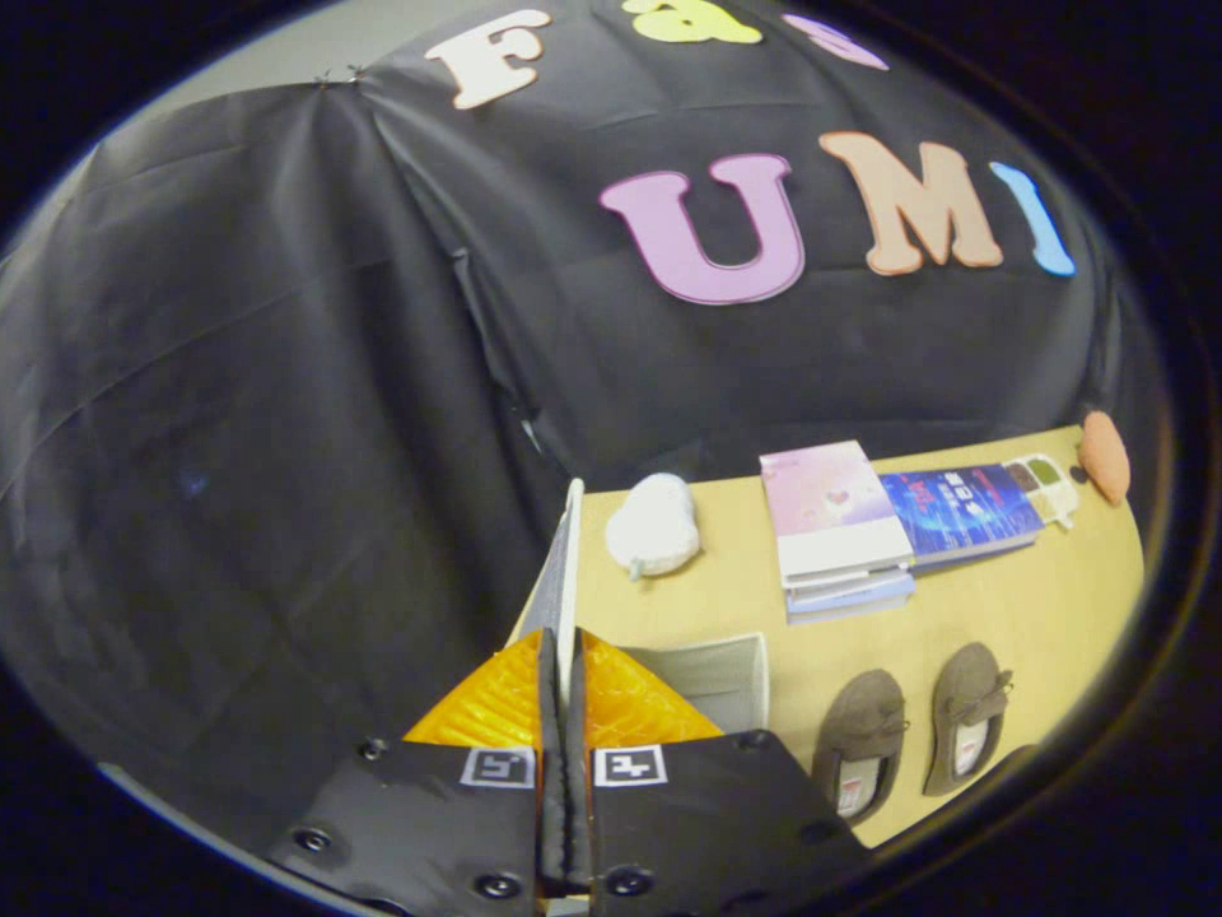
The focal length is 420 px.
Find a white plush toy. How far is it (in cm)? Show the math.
Position in the image: (653, 526)
Edge pixels: (605, 537), (695, 515)
Span in pixels = sqrt((695 - 605)^2 + (537 - 515)^2) = 93 px
Physical span ≈ 13.4 cm
Depth = focal length * physical span / span in pixels = 420 * 13.4 / 93 = 60.5 cm
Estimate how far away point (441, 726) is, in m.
0.08
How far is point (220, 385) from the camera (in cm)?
36.1
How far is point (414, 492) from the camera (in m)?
0.62
